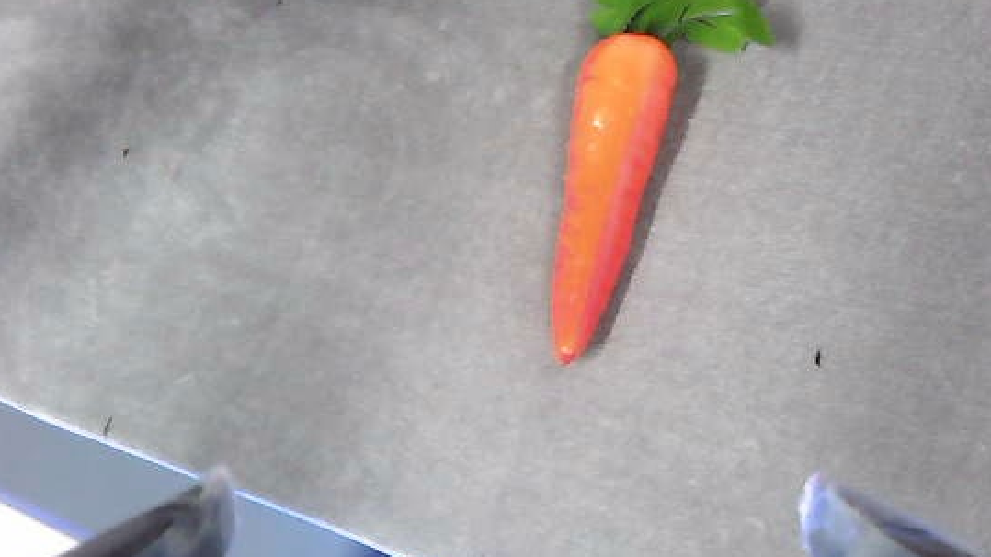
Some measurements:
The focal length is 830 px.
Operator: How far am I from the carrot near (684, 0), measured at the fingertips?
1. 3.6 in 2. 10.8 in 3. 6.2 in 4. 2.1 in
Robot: 2
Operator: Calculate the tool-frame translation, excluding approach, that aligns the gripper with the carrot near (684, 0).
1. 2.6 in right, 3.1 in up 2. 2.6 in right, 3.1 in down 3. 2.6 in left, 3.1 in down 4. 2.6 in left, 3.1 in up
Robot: 1
